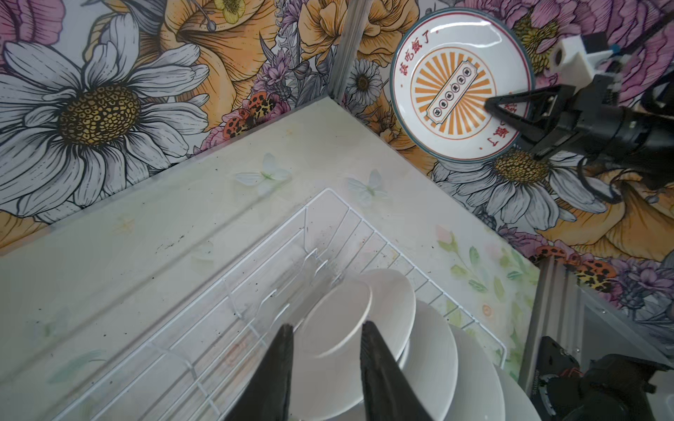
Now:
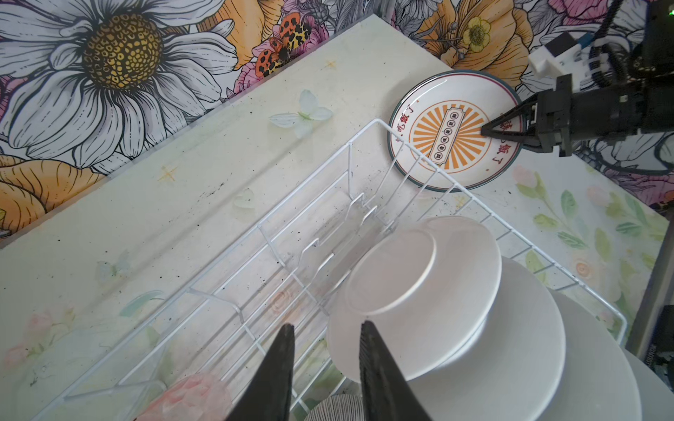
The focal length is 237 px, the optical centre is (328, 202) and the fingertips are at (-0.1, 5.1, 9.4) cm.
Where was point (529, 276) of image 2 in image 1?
[438, 317]
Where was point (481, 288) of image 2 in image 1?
[400, 328]
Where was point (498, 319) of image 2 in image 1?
[416, 353]
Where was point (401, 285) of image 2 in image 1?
[344, 328]
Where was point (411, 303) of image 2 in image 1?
[352, 344]
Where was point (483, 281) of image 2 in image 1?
[402, 322]
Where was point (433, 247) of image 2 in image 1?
[369, 295]
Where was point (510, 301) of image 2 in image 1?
[423, 337]
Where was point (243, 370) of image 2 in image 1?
out of view
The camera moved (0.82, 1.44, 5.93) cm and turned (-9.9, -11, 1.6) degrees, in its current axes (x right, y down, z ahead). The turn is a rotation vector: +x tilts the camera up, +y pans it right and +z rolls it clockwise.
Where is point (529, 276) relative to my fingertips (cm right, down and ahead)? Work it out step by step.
In image 1: (438, 317)
Lens distortion: small
With the camera's turn undone = (438, 317) rotated by (9.9, 11, -1.6) degrees = (492, 276)
Shift in x = 492 − 529 = -37 px
Pixels from centre = 492 − 328 = 164 px
Depth = (focal length × move right − pixels from centre × move ahead) ÷ shift = (237 × 0.82 − 164 × 5.93) ÷ (-37) = (194.34 − 972.52) ÷ (-37) = -778.18 ÷ (-37) = 21.0 cm
Right of the camera ≈ 17.9 cm
Down from the camera ≈ 6.2 cm
From the fingertips = (right, down, depth) − fingertips = (17.9, 6.2, 21.0) − (-0.1, 5.1, 9.4) = (18.0, 1.1, 11.6) cm
Would closing now pinch that exact spot? no
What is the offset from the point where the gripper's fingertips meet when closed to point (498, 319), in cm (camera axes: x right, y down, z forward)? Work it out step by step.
In image 1: (416, 353)
Lens distortion: small
With the camera's turn undone = (416, 353) rotated by (9.9, 11, -1.6) degrees = (465, 308)
Shift in x = 465 − 498 = -33 px
Pixels from centre = 465 − 328 = 137 px
Depth = (focal length × move right − pixels from centre × move ahead) ÷ shift = (237 × 0.82 − 137 × 5.93) ÷ (-33) = (194.34 − 812.41) ÷ (-33) = -618.07 ÷ (-33) = 18.7 cm
Right of the camera ≈ 13.4 cm
Down from the camera ≈ 8.7 cm
From the fingertips = (right, down, depth) − fingertips = (13.4, 8.7, 18.7) − (-0.1, 5.1, 9.4) = (13.5, 3.6, 9.3) cm
Would closing now pinch that exact spot? no
